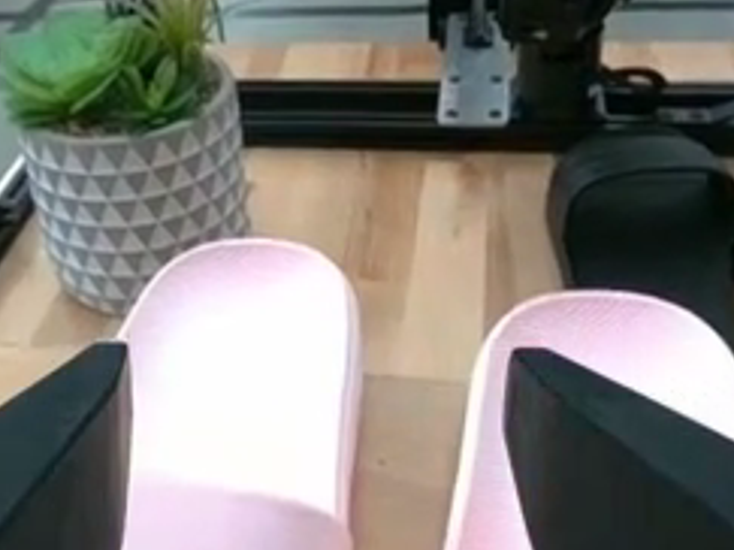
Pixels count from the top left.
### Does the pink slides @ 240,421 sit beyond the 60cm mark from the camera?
no

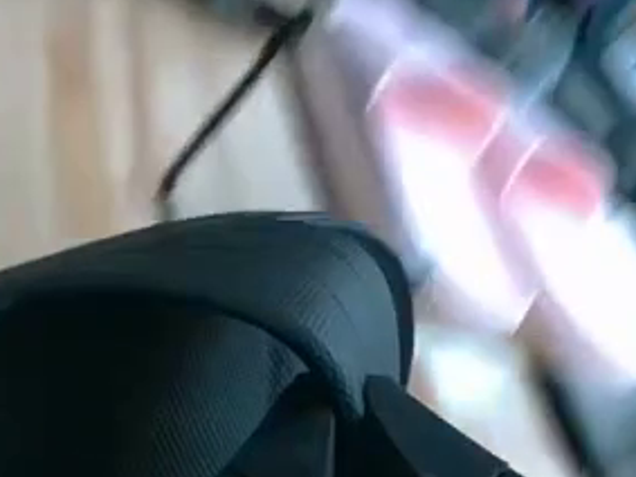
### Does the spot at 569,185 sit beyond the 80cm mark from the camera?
no

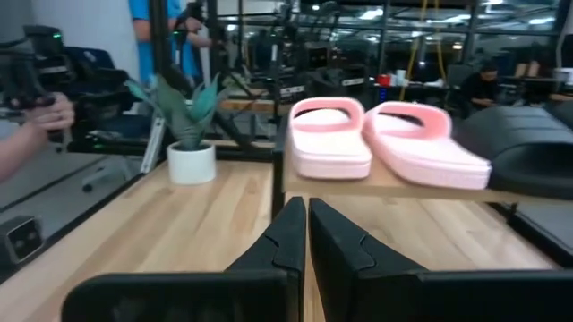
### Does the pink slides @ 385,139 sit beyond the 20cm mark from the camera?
yes

